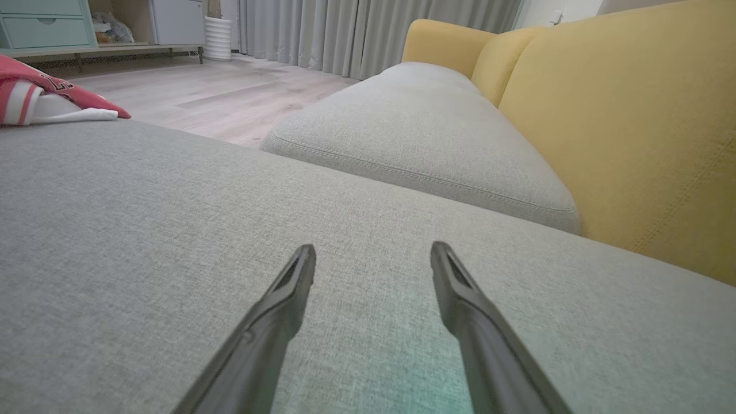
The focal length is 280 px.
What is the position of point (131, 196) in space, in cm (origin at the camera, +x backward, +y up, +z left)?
(-17.7, 2.1, 15.1)

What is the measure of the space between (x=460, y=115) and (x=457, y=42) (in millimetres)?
2058

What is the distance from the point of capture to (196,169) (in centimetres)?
22.6

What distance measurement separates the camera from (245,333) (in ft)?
0.231

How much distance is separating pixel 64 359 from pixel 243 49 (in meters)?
4.299

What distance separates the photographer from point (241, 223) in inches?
6.80

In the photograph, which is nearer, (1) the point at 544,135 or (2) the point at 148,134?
(2) the point at 148,134

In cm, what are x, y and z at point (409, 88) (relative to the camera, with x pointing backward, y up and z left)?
(-88.1, 44.3, -12.6)

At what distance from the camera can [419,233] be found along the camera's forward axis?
0.669 ft

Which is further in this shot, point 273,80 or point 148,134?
point 273,80

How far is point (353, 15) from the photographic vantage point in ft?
10.019

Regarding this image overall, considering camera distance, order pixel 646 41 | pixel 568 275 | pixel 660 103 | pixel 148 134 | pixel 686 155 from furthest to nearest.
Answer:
1. pixel 646 41
2. pixel 660 103
3. pixel 686 155
4. pixel 148 134
5. pixel 568 275

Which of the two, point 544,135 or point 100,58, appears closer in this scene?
point 544,135

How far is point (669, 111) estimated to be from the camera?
369 mm

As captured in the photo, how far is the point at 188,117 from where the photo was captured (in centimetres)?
141.3

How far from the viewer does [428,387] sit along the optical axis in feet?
0.365

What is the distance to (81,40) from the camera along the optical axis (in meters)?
1.577

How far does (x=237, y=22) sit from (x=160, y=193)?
13.812 ft

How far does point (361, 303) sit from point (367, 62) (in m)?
3.715

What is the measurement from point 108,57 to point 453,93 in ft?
9.146

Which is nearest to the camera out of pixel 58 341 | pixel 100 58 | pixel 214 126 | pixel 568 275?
pixel 58 341

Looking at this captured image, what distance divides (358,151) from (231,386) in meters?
0.420

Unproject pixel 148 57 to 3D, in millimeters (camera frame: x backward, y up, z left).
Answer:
(-2441, 1550, 1964)
